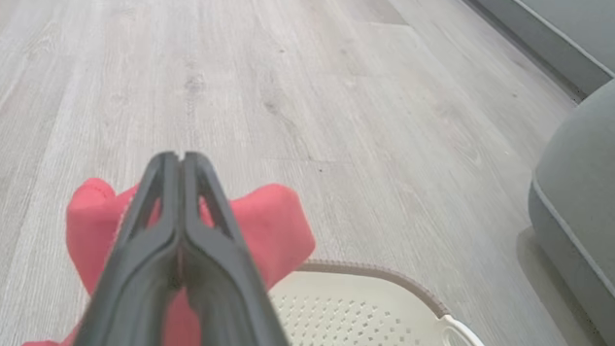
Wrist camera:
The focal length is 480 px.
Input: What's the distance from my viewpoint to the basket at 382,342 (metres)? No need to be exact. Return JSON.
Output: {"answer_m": 0.59}
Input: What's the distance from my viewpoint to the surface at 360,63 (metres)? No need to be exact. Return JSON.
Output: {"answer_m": 1.23}
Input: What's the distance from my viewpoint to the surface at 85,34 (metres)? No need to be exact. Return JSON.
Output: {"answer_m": 1.04}
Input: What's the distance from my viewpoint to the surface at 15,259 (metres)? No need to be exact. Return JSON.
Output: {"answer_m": 0.60}
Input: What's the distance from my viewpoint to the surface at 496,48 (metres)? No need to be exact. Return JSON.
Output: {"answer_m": 1.47}
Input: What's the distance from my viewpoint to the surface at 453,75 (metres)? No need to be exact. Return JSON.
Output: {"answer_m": 1.29}
